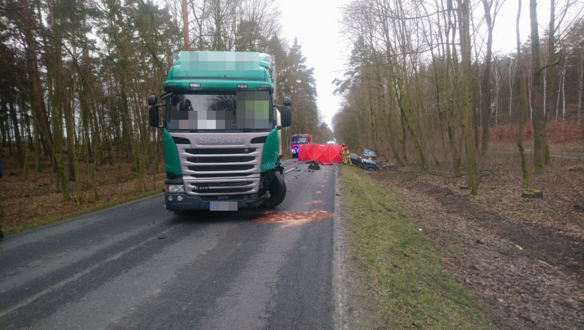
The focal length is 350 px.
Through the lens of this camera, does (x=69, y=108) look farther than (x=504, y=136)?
No

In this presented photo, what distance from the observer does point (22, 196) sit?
57.7ft

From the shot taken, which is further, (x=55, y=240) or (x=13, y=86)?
(x=13, y=86)

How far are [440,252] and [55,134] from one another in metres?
13.1

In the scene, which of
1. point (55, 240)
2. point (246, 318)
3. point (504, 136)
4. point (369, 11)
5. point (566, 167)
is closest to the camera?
point (246, 318)

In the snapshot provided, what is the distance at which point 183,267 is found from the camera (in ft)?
17.6

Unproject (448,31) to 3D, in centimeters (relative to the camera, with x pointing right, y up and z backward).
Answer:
(754, 640, -1698)

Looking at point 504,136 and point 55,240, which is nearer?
point 55,240

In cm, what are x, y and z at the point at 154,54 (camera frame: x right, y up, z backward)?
(-517, 416, -1330)

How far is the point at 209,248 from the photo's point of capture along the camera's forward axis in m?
6.37

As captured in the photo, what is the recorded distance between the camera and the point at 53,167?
70.5 feet

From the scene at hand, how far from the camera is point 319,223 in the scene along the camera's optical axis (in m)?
8.05

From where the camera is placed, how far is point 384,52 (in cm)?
2320

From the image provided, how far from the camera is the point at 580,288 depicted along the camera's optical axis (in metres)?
5.29

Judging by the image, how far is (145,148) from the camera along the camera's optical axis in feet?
49.5

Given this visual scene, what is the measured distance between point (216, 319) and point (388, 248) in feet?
12.1

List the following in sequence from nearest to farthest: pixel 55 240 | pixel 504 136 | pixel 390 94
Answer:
pixel 55 240, pixel 390 94, pixel 504 136

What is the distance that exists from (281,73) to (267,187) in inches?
1236

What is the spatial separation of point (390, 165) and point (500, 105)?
25834 mm

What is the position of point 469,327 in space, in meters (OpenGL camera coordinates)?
(1.97, -1.80, -3.91)

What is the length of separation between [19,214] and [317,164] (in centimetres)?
1803

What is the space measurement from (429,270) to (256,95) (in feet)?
16.5

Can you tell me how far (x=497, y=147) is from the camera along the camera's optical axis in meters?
28.3
